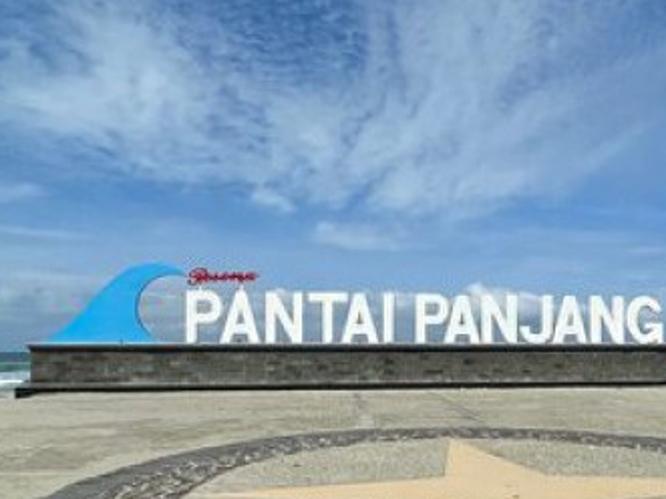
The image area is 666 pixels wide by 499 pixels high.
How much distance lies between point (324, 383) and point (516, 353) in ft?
27.6

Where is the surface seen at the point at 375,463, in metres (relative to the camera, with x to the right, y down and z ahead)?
(0.70, 3.51, 9.52)

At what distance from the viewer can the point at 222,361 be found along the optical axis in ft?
82.2

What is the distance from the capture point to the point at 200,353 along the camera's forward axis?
25060mm

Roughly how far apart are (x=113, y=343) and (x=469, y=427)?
16626mm

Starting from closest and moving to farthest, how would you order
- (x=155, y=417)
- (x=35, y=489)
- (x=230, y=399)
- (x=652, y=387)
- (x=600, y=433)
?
(x=35, y=489)
(x=600, y=433)
(x=155, y=417)
(x=230, y=399)
(x=652, y=387)

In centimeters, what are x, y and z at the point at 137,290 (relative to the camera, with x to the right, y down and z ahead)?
(-823, 203, 2718)

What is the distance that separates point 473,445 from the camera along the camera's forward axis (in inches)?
431

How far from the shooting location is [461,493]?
7541 millimetres

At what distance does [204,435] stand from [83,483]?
14.6ft

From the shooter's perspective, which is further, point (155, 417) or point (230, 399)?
point (230, 399)

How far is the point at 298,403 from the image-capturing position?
773 inches

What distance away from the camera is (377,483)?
8172 millimetres

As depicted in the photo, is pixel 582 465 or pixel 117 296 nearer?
pixel 582 465

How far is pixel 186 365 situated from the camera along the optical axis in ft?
81.9

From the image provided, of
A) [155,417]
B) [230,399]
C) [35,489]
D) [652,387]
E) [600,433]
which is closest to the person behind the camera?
[35,489]

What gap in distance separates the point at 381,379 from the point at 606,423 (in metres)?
12.2

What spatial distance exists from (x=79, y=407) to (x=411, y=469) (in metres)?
13.9

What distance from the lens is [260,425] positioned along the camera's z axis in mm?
14313

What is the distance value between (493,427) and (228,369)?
549 inches

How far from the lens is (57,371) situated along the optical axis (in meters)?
24.5

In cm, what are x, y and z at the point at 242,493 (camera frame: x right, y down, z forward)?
(-118, 327, 787)

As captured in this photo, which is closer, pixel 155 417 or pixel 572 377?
pixel 155 417
